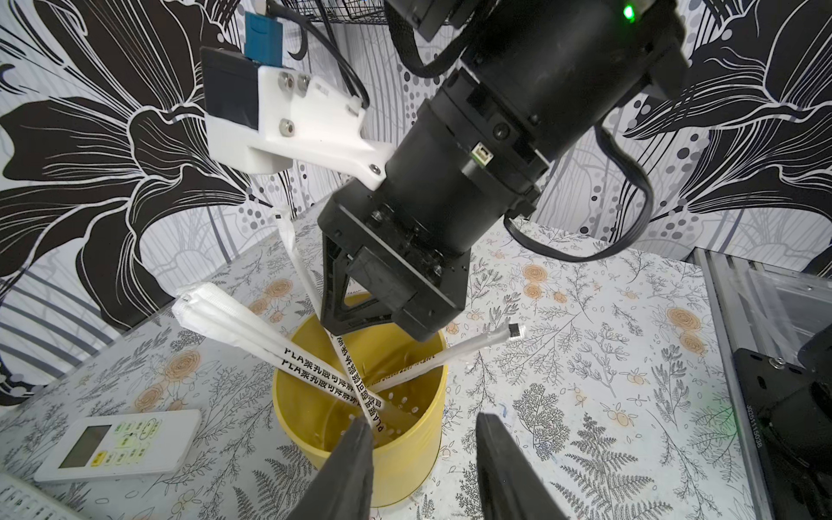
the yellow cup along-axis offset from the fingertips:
0.052 meters
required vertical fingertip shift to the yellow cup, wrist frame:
0.101 meters down
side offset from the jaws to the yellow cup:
0.006 meters left
